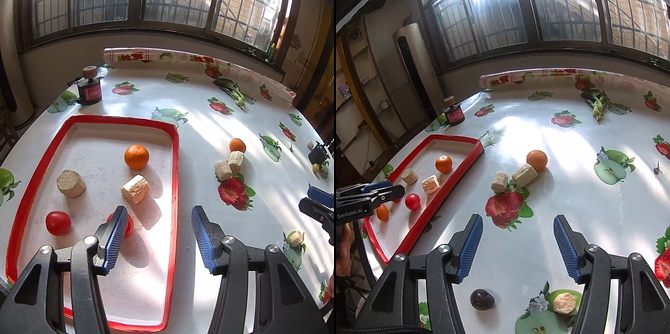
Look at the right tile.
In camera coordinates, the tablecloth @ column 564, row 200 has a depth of 21.0cm.
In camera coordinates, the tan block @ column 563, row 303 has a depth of 10.4cm.
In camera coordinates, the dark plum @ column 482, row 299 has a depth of 12.5cm.
